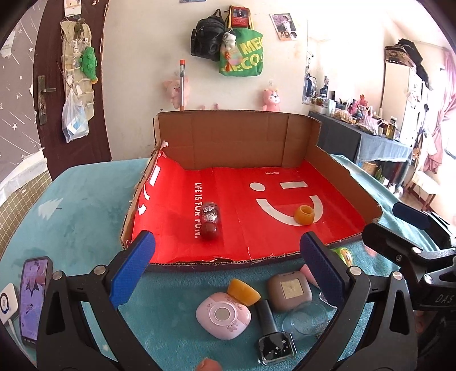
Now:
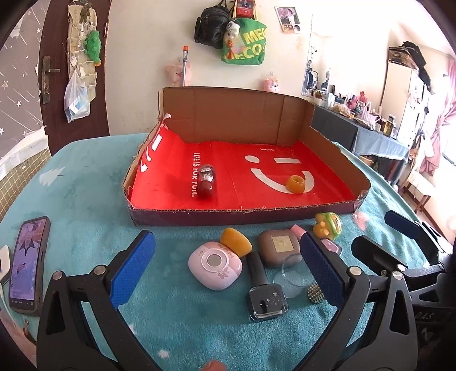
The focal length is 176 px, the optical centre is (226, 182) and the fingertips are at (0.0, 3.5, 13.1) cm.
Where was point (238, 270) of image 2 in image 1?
[246, 321]
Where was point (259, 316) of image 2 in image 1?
[268, 361]
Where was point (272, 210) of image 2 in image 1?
[281, 256]
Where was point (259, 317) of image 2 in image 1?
[268, 362]
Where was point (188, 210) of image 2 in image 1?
[192, 264]
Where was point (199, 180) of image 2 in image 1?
[203, 219]
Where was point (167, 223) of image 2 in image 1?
[171, 271]
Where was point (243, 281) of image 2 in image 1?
[252, 328]
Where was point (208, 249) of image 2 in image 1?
[215, 302]
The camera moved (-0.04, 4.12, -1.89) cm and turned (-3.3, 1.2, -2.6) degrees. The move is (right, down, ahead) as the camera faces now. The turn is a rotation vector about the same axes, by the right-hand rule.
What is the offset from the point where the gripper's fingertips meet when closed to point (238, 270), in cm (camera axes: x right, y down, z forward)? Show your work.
In image 1: (246, 321)
Lens distortion: too large to triangulate
Depth by eye ≈ 15.8 cm
Right of the camera ≈ 1.1 cm
Down from the camera ≈ 8.7 cm
Offset = (right, down, depth) - fingertips = (1.1, 8.7, 15.8) - (0.0, 3.5, 13.1) = (1.1, 5.2, 2.7) cm
If I closed now, would that point be between the fingertips? no
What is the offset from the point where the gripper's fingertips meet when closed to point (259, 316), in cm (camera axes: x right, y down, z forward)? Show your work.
In image 1: (268, 361)
Lens distortion: too large to triangulate
Depth by eye ≈ 11.8 cm
Right of the camera ≈ 2.9 cm
Down from the camera ≈ 11.6 cm
Offset = (right, down, depth) - fingertips = (2.9, 11.6, 11.8) - (0.0, 3.5, 13.1) = (2.9, 8.1, -1.3) cm
If I closed now, would that point be between the fingertips? no
